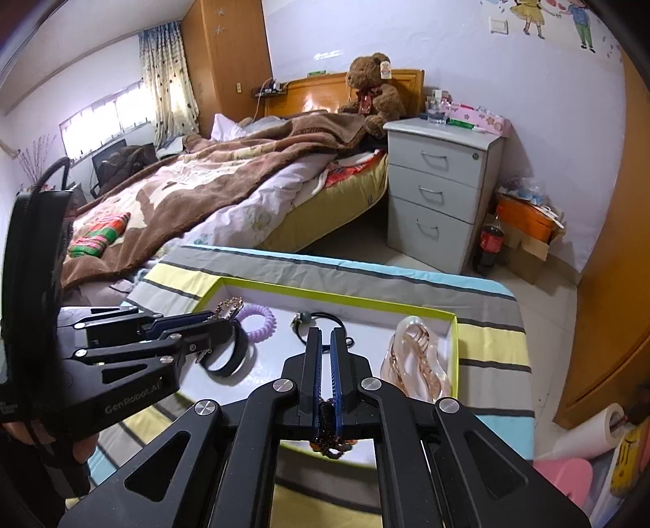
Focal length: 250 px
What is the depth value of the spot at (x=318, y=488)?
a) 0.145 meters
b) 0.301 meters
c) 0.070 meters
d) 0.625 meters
a) 0.145 meters
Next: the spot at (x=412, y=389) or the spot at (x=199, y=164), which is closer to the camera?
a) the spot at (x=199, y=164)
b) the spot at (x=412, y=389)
b) the spot at (x=412, y=389)
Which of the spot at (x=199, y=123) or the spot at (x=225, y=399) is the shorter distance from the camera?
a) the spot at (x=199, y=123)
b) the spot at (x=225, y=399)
b) the spot at (x=225, y=399)
